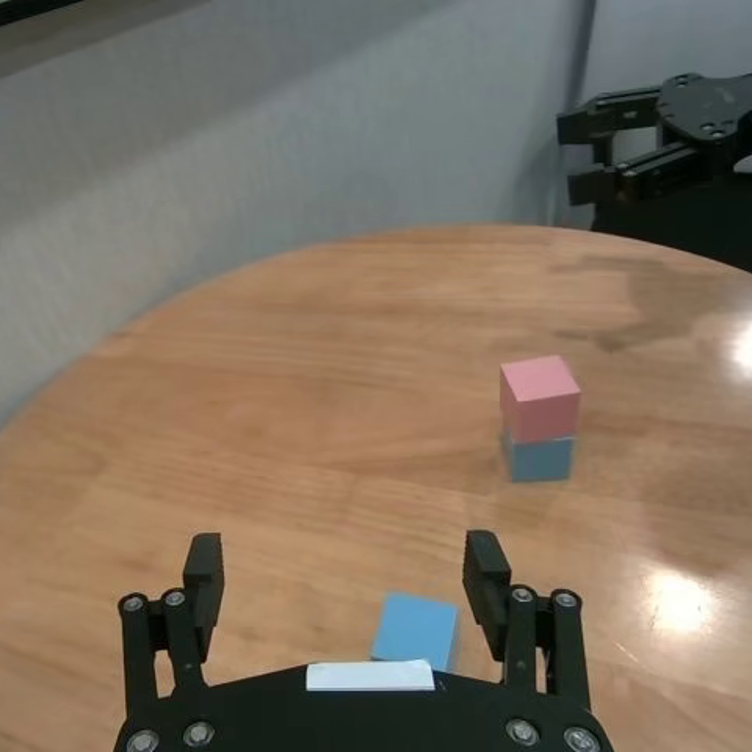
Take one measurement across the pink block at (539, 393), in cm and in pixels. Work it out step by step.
True size ≈ 4.1 cm
Endpoints: (533, 358), (547, 439)
Size in the image = √((547 - 533)² + (439 - 358)²) = 82 px
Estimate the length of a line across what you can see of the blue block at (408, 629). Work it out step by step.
True size ≈ 2.9 cm
Endpoints: (381, 625), (455, 638)
Size in the image = √((455 - 381)² + (638 - 625)²) = 75 px
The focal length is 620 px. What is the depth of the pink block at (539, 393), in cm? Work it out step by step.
Depth = focal length × true size / size in the image = 620 × 4.1 / 82 = 31.0 cm
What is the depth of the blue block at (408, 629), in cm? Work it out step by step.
Depth = focal length × true size / size in the image = 620 × 2.9 / 75 = 24.0 cm
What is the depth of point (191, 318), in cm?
52.7
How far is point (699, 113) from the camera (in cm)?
31.2
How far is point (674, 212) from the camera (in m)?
1.130
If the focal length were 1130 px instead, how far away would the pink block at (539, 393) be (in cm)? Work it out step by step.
Depth = focal length × true size / size in the image = 1130 × 4.1 / 82 = 56.5 cm
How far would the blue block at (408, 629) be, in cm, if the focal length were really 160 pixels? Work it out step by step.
Depth = focal length × true size / size in the image = 160 × 2.9 / 75 = 6.2 cm
